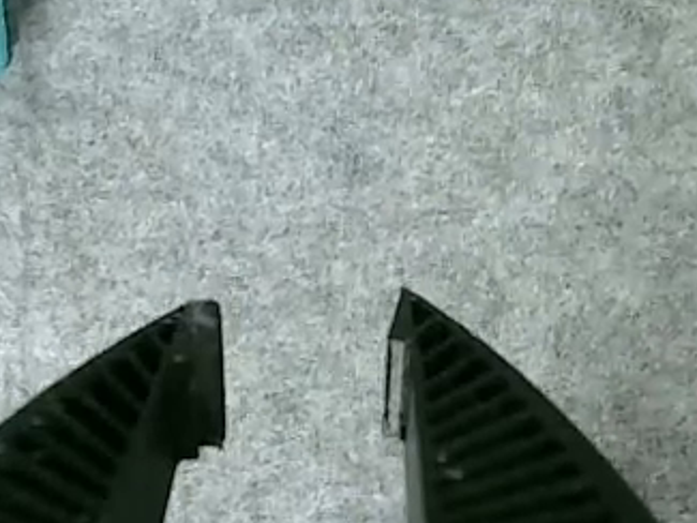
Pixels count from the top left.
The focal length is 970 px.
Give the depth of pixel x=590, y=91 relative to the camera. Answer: The camera is 23.6 cm from pixel x=590, y=91.
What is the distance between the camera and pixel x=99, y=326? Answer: Approximately 25.0 cm.
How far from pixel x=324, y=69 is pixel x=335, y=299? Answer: Straight line: 5.9 cm.
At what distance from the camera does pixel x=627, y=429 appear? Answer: Roughly 27.1 cm.
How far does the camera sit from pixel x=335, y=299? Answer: The camera is 25.1 cm from pixel x=335, y=299.
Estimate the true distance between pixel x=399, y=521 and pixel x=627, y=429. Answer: Around 6.5 cm.
